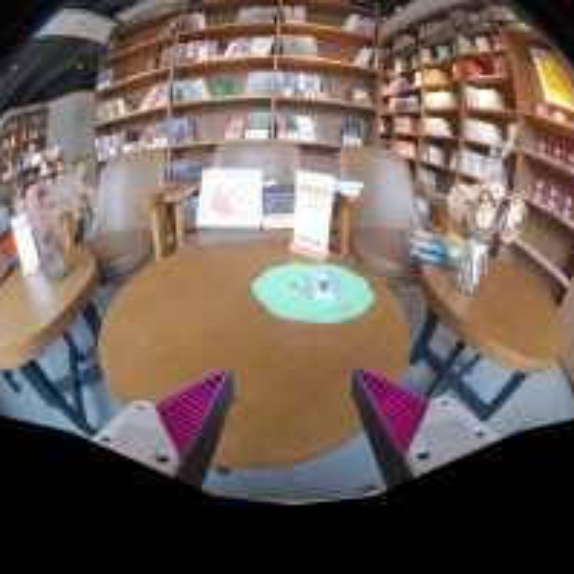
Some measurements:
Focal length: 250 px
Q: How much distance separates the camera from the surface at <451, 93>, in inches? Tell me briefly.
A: About 63.7 in.
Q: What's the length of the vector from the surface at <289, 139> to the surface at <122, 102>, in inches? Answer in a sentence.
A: That's roughly 64.5 in.
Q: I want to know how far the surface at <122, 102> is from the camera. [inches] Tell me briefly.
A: 54.4 in, roughly.
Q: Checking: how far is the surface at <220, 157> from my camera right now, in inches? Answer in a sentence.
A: The depth is 43.8 in.
